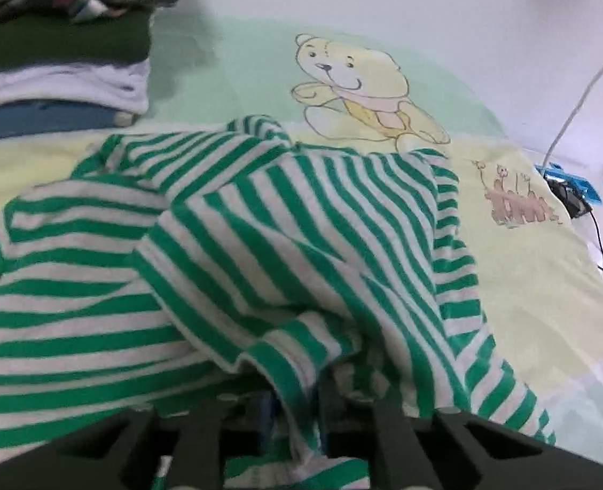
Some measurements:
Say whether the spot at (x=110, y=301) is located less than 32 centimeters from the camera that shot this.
Yes.
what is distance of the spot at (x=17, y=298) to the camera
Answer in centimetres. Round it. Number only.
17
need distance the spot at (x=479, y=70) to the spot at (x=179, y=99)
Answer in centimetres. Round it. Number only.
54
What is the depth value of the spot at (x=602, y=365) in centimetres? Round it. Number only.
27
